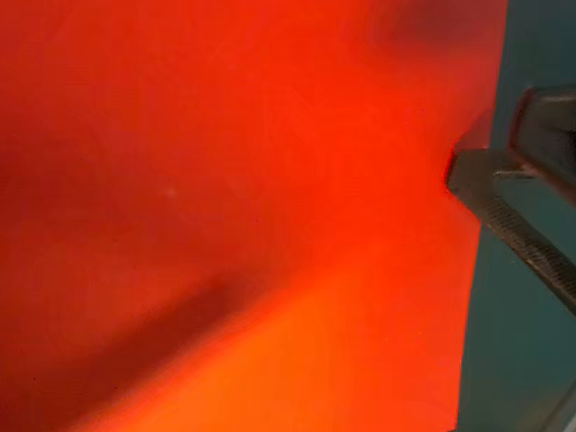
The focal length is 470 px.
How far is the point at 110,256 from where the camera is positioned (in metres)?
0.096

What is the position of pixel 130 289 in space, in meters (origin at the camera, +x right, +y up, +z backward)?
(-0.035, -0.015, -0.101)

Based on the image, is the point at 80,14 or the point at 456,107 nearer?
the point at 80,14

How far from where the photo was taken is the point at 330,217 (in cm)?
14.1

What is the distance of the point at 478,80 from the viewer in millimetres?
183

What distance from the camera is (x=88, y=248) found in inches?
3.64

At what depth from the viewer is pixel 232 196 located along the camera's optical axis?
0.115 metres

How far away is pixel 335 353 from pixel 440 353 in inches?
2.71

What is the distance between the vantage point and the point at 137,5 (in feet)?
0.296

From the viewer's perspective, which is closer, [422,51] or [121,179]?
[121,179]

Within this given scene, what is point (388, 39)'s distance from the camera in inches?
5.64

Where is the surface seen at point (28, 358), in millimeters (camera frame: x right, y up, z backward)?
(-51, -26, -88)

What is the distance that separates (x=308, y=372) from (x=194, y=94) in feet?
0.286

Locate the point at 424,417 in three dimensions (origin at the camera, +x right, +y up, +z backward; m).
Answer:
(0.055, -0.078, -0.204)

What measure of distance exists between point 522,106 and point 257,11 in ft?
0.217

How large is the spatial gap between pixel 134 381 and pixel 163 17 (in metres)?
0.075

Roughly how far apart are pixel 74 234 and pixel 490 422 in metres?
0.237

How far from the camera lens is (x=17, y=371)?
87 millimetres

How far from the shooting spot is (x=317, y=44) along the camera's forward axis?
0.124 meters

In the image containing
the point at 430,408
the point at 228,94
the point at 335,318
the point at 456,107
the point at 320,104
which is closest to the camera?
the point at 228,94

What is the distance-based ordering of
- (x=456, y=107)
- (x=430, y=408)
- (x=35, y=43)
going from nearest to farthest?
(x=35, y=43), (x=456, y=107), (x=430, y=408)

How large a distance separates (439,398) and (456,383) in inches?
0.54

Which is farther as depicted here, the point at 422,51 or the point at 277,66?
the point at 422,51
